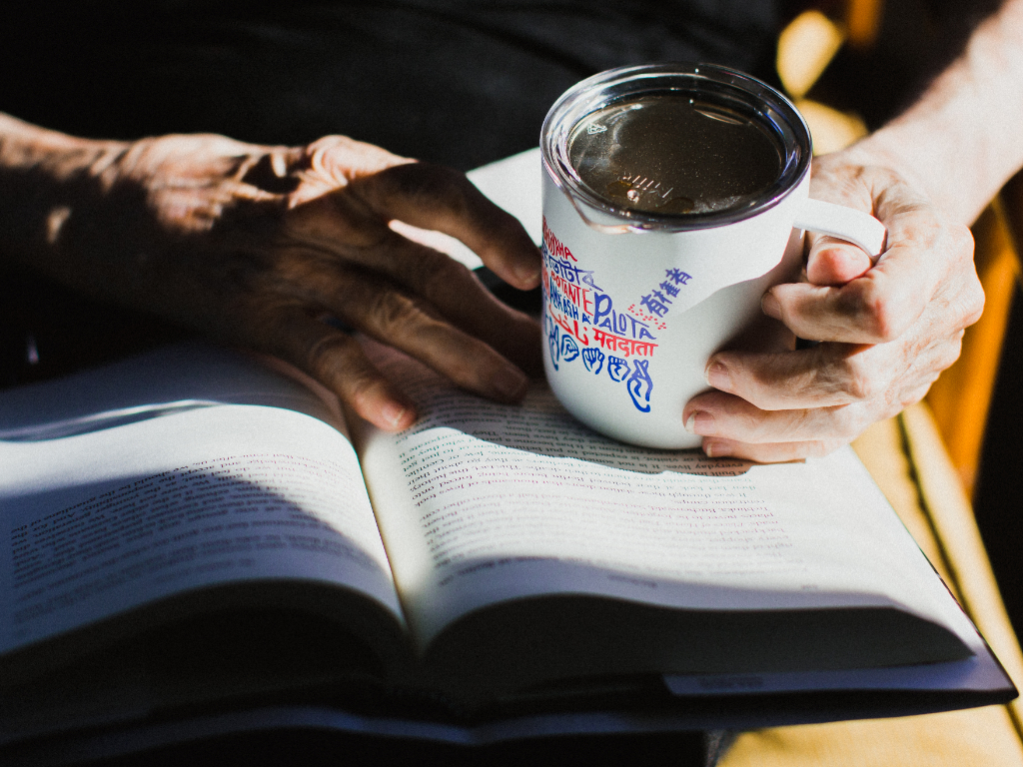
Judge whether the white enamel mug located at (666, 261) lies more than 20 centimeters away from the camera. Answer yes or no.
Yes.

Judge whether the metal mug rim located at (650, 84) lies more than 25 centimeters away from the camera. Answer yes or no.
Yes.

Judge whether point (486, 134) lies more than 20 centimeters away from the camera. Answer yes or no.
Yes.

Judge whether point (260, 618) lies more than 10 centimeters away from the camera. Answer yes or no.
Yes.

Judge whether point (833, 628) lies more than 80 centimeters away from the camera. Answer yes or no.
No.

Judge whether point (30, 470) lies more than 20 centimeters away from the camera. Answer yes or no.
Yes.

